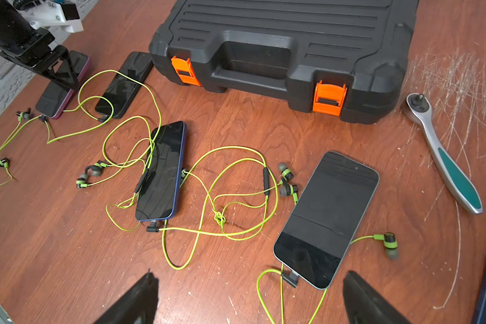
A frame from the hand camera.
The actual length of the blue-edged black phone at pixel (159, 189) is close to 14.2 cm.
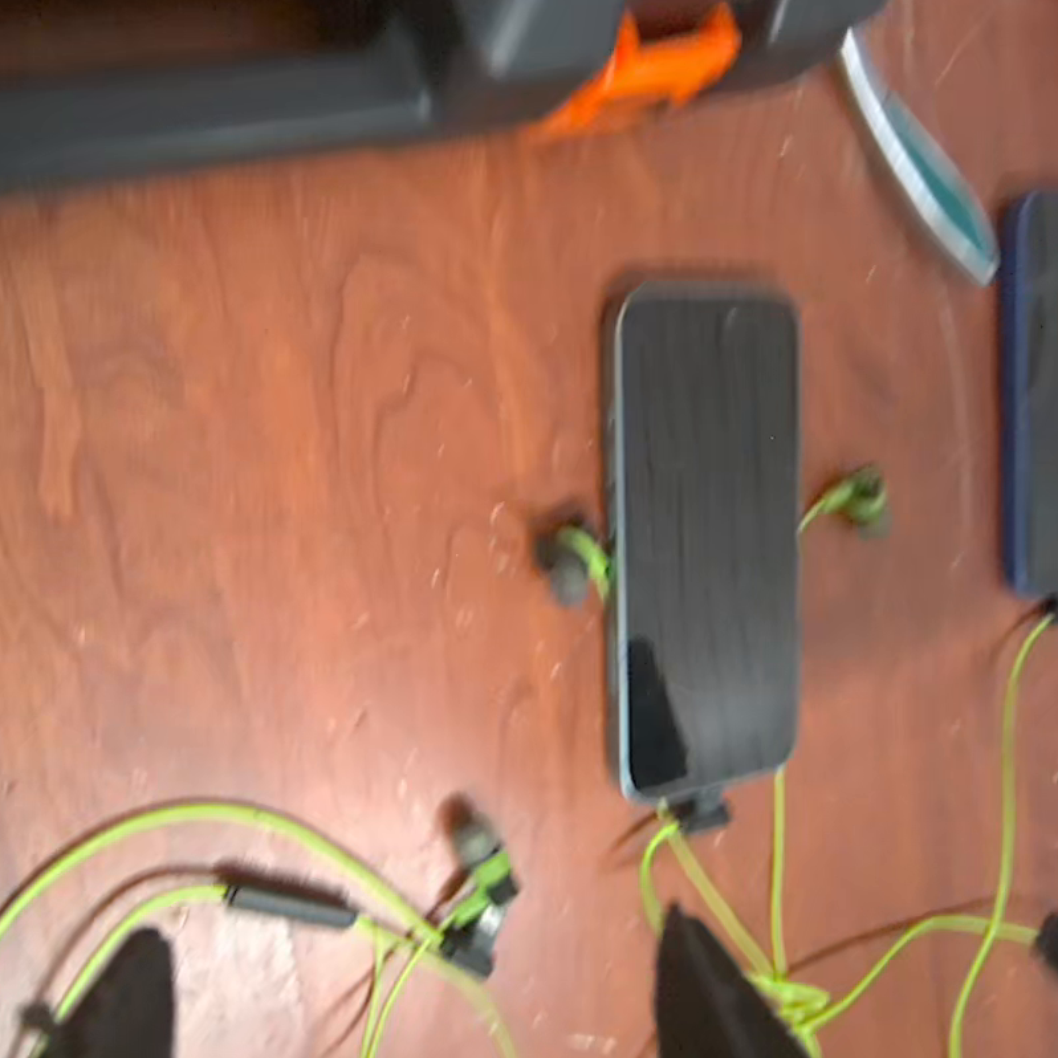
The actual length of the phone at pixel (704, 338) is close to 14.9 cm.
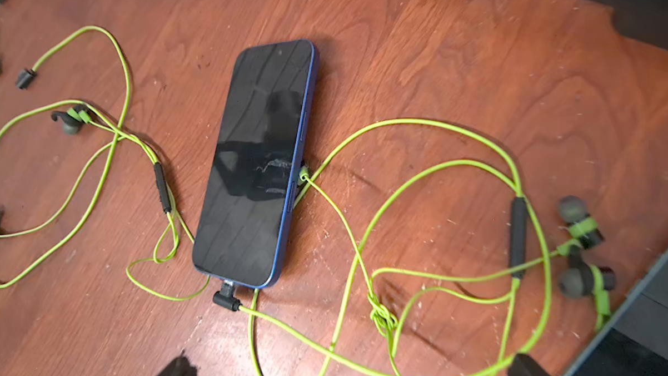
The actual length of the blue-edged phone at pixel (250, 197) is close to 14.3 cm.
